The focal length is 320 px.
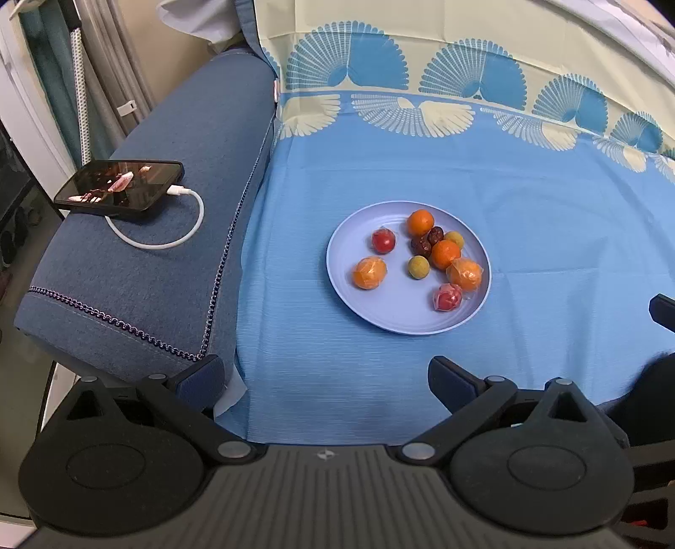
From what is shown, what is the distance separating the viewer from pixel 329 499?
1.83 inches

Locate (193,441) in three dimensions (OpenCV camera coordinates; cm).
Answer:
(-3.1, 3.7, 6.1)

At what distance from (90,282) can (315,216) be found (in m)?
0.305

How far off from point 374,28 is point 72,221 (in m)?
0.631

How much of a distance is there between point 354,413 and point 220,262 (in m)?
0.215

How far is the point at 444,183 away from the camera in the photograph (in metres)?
0.463

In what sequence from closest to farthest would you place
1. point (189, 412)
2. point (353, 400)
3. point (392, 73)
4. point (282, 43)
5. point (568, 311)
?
point (189, 412) < point (353, 400) < point (568, 311) < point (282, 43) < point (392, 73)

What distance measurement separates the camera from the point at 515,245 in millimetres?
383

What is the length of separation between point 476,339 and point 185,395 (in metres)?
0.304

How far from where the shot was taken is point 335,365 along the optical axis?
1.024 ft

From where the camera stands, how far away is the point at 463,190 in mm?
453

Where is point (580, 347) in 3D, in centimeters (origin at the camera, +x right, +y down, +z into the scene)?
(30.8, 8.1, 28.6)

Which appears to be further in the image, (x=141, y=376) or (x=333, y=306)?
(x=333, y=306)

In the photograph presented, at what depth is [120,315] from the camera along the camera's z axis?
0.680 feet

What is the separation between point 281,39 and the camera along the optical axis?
1.665 feet

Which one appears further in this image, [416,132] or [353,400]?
[416,132]

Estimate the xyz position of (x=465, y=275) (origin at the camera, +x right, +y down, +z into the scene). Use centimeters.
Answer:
(15.2, -0.7, 32.6)

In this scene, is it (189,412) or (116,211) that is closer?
(189,412)

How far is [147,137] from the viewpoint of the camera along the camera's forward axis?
1.063 feet

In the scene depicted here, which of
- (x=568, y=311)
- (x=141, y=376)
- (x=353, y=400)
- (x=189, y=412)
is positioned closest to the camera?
(x=189, y=412)

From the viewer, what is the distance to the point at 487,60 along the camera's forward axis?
1.645 feet

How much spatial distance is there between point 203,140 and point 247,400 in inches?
12.09

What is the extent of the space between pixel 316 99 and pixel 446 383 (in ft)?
2.126
